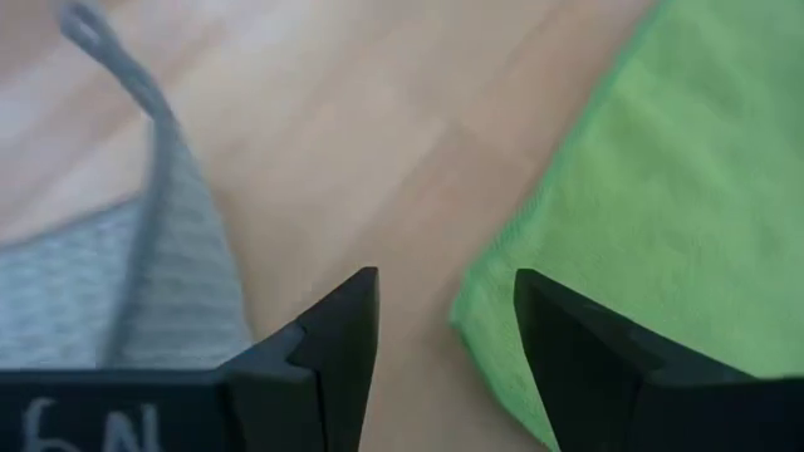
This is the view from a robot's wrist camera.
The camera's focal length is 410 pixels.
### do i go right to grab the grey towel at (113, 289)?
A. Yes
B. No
B

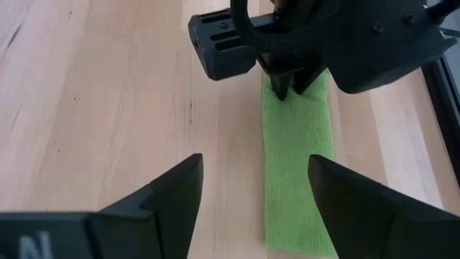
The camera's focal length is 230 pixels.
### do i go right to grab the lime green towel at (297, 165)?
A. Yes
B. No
A

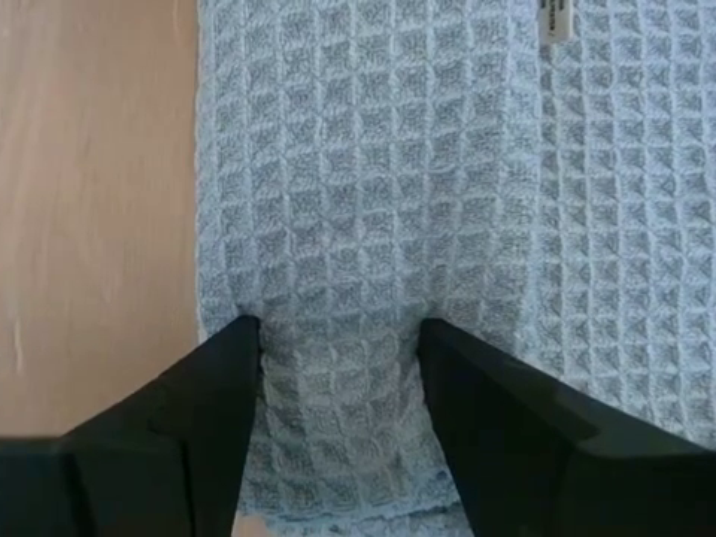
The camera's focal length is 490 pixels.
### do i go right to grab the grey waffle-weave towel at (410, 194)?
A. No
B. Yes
B

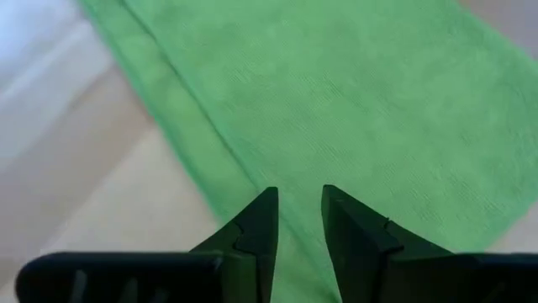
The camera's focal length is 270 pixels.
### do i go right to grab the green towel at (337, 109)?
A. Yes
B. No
A

